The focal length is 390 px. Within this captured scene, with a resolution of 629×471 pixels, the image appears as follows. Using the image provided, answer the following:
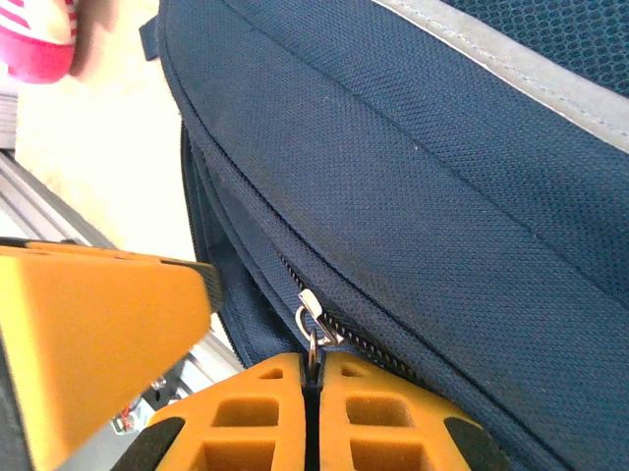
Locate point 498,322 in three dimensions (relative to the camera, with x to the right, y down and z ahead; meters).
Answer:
(0.032, 0.015, 0.067)

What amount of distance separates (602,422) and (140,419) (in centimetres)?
38.7

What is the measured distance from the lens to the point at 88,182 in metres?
0.37

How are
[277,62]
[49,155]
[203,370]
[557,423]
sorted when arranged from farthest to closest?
[49,155] > [203,370] > [277,62] > [557,423]

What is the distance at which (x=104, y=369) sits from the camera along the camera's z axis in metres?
0.07

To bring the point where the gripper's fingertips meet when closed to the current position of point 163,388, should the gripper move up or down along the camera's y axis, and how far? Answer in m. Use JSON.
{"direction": "down", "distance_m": 0.095}

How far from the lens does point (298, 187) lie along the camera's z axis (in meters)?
0.09

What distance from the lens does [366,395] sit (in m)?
0.07

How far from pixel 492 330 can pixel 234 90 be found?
0.08 meters

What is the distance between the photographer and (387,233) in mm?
76

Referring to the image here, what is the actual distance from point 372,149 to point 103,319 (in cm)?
6.0

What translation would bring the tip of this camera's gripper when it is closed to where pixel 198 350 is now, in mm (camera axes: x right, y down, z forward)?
(-90, 58, 208)

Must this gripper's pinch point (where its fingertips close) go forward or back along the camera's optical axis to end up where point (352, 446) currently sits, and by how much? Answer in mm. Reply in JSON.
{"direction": "back", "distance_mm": 37}

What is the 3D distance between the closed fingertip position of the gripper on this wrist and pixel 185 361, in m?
0.25

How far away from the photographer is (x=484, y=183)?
2.90 inches

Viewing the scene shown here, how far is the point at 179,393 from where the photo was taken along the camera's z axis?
32.4 cm

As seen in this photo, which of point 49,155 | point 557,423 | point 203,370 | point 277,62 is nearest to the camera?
point 557,423

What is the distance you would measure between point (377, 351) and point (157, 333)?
1.72 inches

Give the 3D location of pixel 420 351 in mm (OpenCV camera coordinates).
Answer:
(19, 21, 68)

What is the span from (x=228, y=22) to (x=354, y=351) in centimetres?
9.6

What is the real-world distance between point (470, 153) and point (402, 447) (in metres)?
0.05

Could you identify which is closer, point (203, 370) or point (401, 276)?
point (401, 276)

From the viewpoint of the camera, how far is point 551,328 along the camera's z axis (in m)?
0.07

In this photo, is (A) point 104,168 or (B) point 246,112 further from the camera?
(A) point 104,168

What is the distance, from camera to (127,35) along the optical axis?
30.8cm

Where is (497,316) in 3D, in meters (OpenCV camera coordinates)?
(0.032, 0.015, 0.067)
